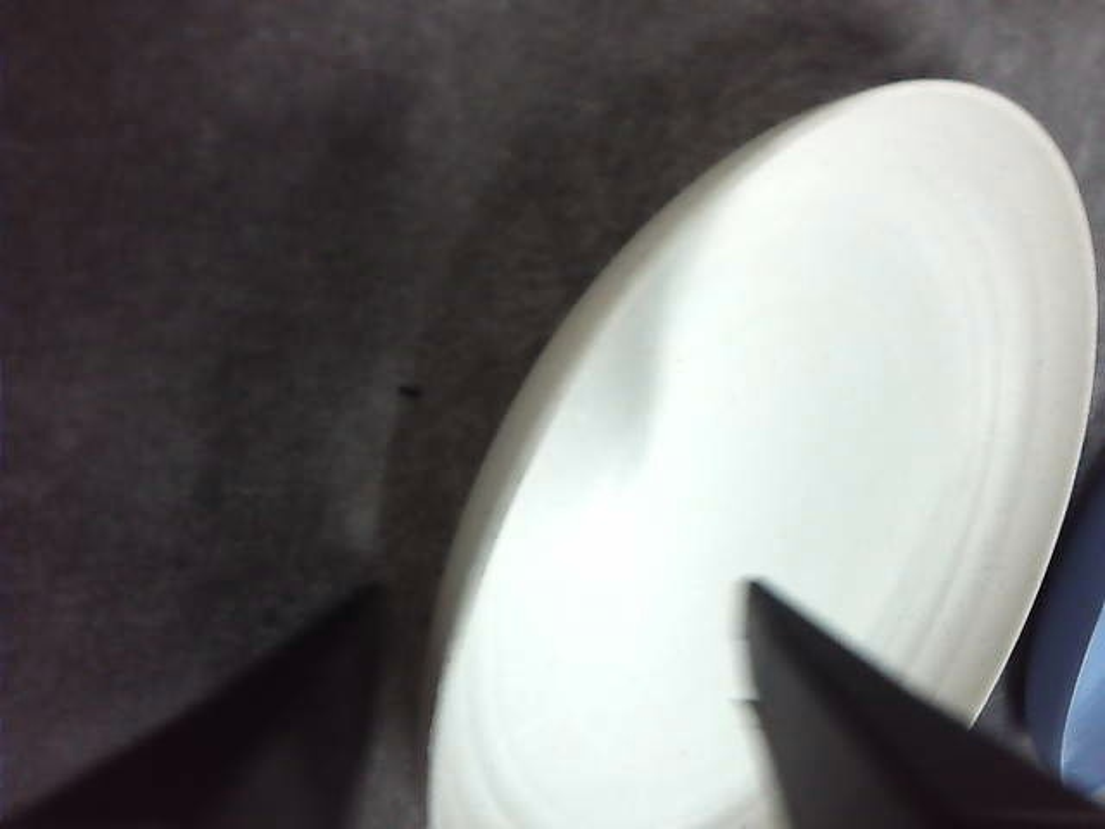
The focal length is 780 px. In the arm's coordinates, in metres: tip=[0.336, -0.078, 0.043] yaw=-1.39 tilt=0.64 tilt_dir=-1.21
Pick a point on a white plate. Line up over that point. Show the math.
White plate: pixel (777, 451)
Spot straight below the gripper: (508, 562)
Offset right in the picture ≈ 0.072 m
Offset up in the picture ≈ 0.007 m
Picture right, in the arm's axes = (cos(yaw), sin(yaw)) = (cos(-1.39), sin(-1.39)) = (0.180, -0.984)
Picture up, in the arm's axes = (-sin(yaw), cos(yaw)) = (0.984, 0.180)
Move = offset right × picture right + offset up × picture up = 0.072 × (0.180, -0.984) + 0.007 × (0.984, 0.180) = (0.020, -0.070) m
Goal = tip + move = (0.336, -0.078) + (0.020, -0.070) = (0.356, -0.148) m
Length of the move = √(0.020² + (-0.070)²) = 0.073 m
Lined up to begin with (within 0.02 m)? 0.073 ≥ 0.02, so no
